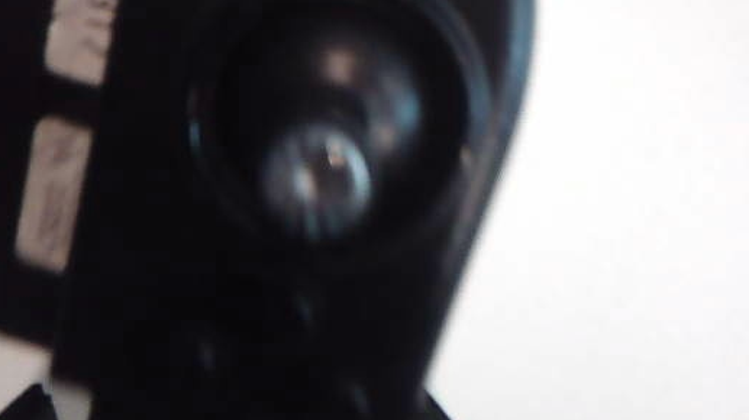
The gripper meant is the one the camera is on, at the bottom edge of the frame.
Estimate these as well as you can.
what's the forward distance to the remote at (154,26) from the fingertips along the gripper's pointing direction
0.009 m.
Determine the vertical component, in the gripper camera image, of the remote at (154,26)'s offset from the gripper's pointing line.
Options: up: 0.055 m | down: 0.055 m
up: 0.055 m
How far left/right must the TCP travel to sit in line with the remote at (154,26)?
Left: 0.007 m.
